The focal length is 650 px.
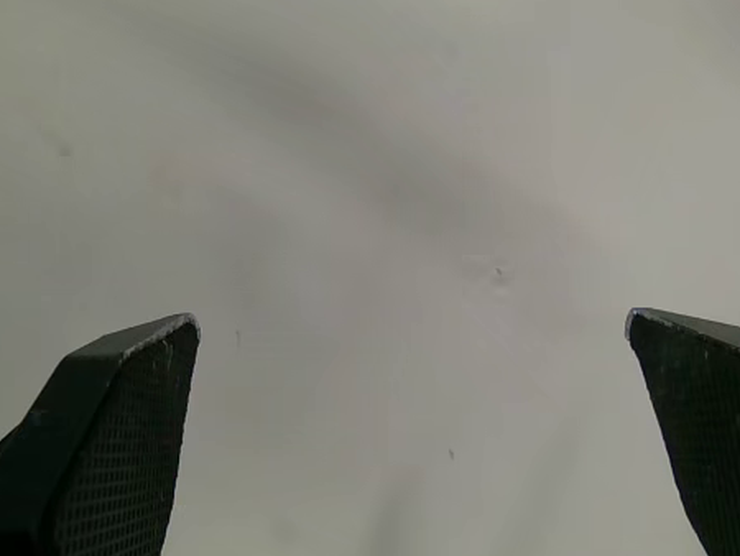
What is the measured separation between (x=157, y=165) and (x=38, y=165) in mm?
33

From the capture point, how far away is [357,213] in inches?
7.15

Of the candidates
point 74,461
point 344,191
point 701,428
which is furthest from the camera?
point 344,191

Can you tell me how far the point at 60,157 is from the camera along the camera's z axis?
181 millimetres

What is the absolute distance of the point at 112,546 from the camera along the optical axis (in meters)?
0.067

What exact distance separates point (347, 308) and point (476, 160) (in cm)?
6.0

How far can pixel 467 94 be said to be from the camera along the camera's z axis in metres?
0.200

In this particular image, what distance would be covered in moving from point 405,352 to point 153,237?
7.5cm

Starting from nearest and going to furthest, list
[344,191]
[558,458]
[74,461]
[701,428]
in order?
[74,461]
[701,428]
[558,458]
[344,191]

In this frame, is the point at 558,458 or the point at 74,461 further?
the point at 558,458

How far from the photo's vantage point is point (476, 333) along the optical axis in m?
0.168

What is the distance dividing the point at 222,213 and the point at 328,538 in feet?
0.295

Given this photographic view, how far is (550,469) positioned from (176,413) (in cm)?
9.4

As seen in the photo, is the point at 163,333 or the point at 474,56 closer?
the point at 163,333

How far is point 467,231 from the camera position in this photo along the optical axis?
18.1cm

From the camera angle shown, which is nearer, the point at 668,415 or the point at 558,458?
the point at 668,415

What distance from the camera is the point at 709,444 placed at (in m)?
0.081

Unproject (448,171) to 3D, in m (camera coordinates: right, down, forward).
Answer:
(0.022, -0.031, 0.189)

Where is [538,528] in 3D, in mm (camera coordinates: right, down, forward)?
(38, 57, 145)

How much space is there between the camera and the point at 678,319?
0.092 metres

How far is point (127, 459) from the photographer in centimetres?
7.2

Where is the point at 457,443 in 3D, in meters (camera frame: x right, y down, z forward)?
(0.021, 0.040, 0.156)

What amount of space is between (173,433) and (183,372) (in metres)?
0.011
